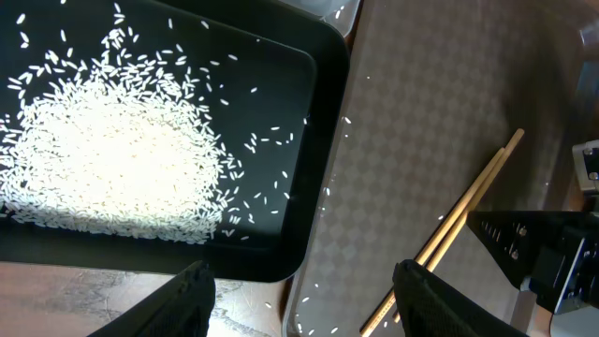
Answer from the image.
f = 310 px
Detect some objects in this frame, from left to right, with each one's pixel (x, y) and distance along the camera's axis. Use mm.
- black baking tray: [290, 72], 241 mm
- gray checkered mat: [435, 88], 285 mm

